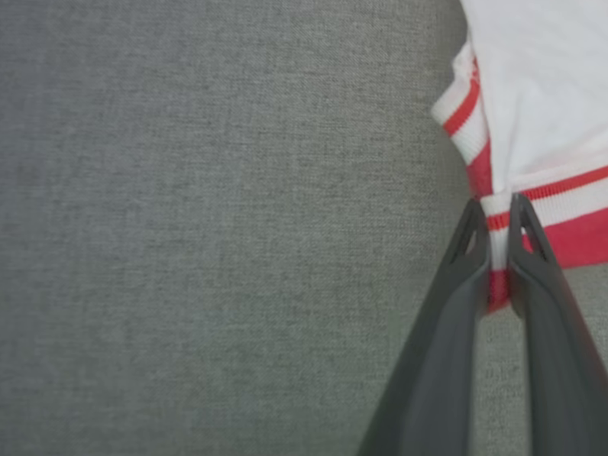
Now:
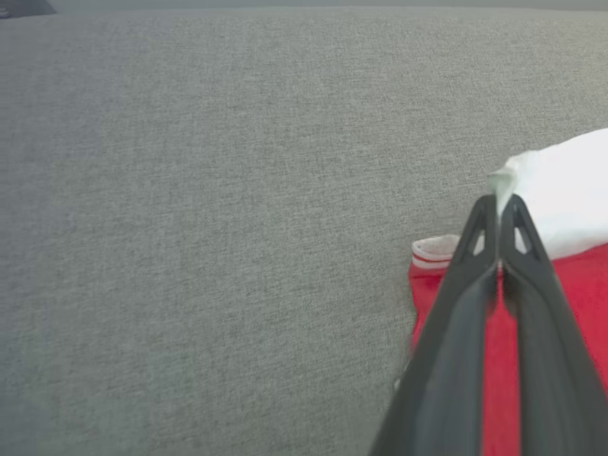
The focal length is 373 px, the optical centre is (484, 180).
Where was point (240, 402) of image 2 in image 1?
out of view
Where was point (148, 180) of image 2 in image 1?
out of view
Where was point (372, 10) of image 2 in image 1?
out of view
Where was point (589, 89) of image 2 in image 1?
out of view
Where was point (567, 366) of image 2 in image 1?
on the gripper
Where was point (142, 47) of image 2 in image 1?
out of view
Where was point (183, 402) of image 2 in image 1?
out of view
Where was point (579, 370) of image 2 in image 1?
on the gripper
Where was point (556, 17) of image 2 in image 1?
out of view
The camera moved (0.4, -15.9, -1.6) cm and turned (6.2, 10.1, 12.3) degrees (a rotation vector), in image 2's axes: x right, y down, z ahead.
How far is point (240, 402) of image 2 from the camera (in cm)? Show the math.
In image 1: out of view, so can't triangulate
Depth by eye: about 16.4 cm
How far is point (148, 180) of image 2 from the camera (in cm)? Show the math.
In image 1: out of view, so can't triangulate
Depth by eye: about 19.5 cm
